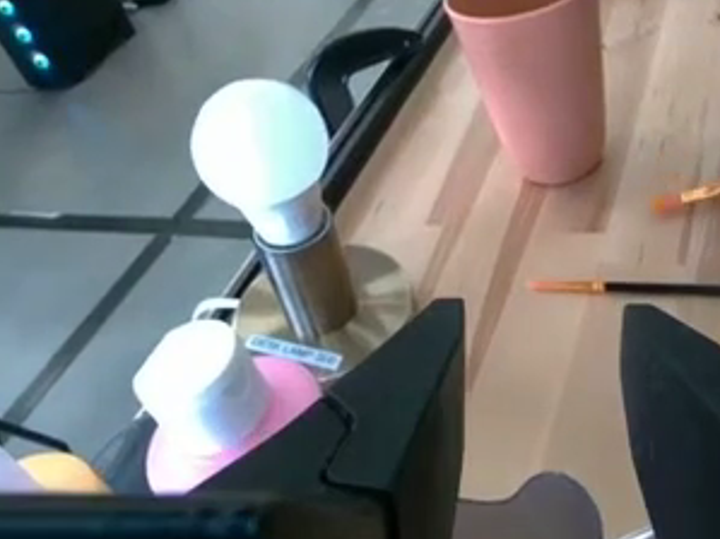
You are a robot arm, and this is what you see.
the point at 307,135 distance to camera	344 millimetres
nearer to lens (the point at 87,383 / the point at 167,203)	the point at 87,383
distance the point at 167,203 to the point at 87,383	675 millimetres
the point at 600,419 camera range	340 millimetres
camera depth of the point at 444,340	91 millimetres
